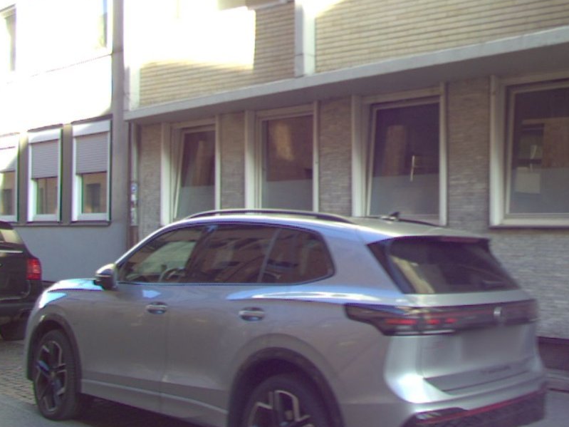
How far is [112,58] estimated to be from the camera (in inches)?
462

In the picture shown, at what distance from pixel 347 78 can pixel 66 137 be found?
6800mm

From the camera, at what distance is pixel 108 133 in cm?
1179

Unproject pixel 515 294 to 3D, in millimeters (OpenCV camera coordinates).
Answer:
(1386, 467, 4134)

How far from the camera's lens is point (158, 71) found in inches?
415

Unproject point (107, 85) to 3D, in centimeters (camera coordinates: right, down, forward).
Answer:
(-282, -201, 1186)

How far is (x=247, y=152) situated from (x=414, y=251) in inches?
227

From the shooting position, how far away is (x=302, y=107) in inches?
355

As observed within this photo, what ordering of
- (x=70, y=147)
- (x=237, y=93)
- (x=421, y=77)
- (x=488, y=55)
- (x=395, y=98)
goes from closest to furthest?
(x=488, y=55) → (x=421, y=77) → (x=395, y=98) → (x=237, y=93) → (x=70, y=147)

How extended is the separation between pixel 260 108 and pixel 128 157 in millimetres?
2858

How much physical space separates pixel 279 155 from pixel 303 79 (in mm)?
1921

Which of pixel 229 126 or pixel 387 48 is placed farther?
pixel 229 126

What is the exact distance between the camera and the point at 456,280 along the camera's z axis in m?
3.87

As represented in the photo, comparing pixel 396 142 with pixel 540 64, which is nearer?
pixel 540 64

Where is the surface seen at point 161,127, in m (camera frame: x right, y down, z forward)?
(-1.81, -1.25, 10.83)

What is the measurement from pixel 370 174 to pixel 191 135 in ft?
11.8

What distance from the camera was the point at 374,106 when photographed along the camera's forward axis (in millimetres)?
8701

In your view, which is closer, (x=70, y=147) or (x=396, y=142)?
(x=396, y=142)

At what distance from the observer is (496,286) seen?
13.4 ft

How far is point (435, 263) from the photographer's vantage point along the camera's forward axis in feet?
12.9

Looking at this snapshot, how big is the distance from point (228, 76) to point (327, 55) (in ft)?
6.60

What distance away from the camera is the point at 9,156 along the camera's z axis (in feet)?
46.9

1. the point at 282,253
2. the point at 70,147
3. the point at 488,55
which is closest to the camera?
the point at 282,253
